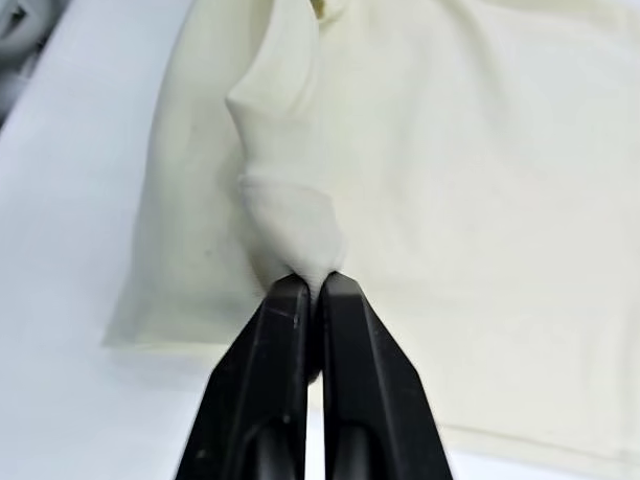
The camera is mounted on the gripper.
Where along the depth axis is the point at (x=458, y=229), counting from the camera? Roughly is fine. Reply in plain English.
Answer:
The distance from the camera to the point at (x=458, y=229) is 7 in.
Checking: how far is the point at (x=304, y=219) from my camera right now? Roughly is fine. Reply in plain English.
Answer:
Relative to the camera, the point at (x=304, y=219) sits at a depth of 4 in.
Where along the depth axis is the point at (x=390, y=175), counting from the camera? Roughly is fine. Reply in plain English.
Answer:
In camera coordinates, the point at (x=390, y=175) has a depth of 8 in.
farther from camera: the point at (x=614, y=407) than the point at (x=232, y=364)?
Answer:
Yes.
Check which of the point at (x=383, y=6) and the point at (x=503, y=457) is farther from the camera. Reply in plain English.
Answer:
As for the point at (x=383, y=6) and the point at (x=503, y=457), the farther away is the point at (x=383, y=6).
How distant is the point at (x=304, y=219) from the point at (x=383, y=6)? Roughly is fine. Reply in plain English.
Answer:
The segment joining the point at (x=383, y=6) and the point at (x=304, y=219) has a length of 8 in.
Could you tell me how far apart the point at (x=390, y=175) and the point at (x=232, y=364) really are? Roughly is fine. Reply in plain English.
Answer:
The distance of the point at (x=390, y=175) from the point at (x=232, y=364) is about 6 in.
